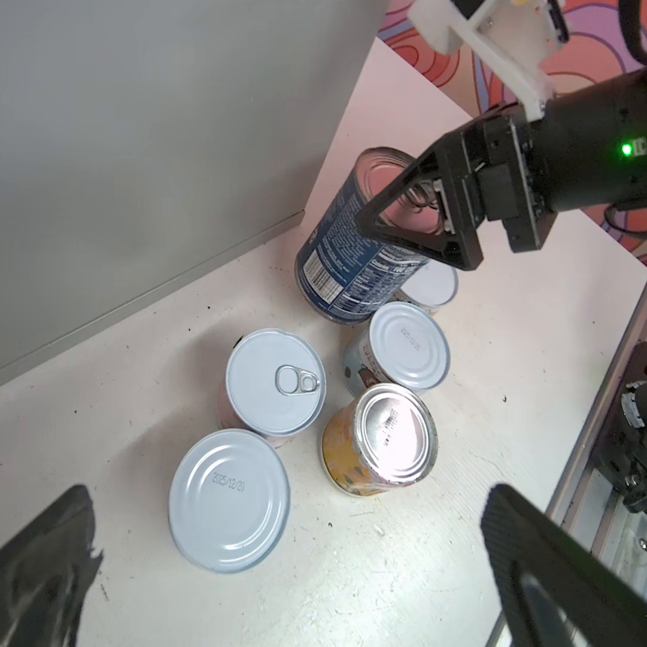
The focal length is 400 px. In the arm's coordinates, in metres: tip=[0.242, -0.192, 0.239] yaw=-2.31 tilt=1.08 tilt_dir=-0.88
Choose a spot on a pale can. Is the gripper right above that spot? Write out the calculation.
Pale can: at (228, 499)
Spot straight below the gripper: (210, 550)
Error right in the image ≈ 0.008 m
Error up in the image ≈ 0.025 m
Image right, in the arm's axes = (cos(yaw), sin(yaw)) = (cos(-2.31), sin(-2.31)) = (-0.674, -0.739)
Image up, in the arm's axes = (-sin(yaw), cos(yaw)) = (0.739, -0.674)
Move = error right × image right + error up × image up = 0.008 × (-0.674, -0.739) + 0.025 × (0.739, -0.674) = (0.013, -0.023) m
Goal = tip + move = (0.242, -0.192) + (0.013, -0.023) = (0.255, -0.215) m
Distance to move = √(0.013² + (-0.023)²) = 0.026 m
Lined up (within 0.02 m)? 0.026 ≥ 0.02, so no
